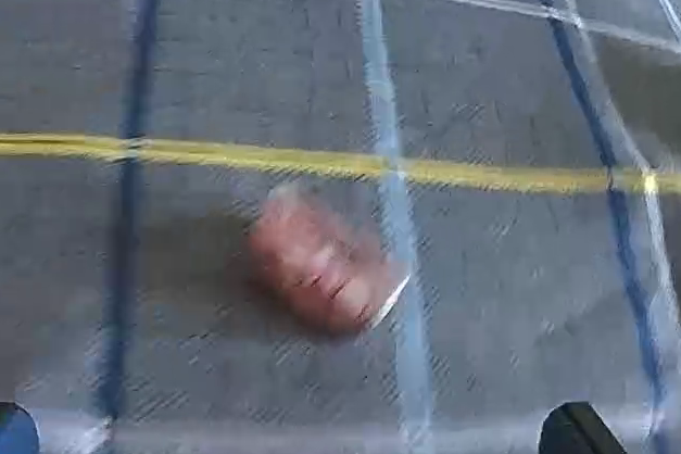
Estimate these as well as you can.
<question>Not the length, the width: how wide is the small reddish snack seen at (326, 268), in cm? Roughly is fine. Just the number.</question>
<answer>5</answer>
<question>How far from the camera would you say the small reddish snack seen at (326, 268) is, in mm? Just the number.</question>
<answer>210</answer>
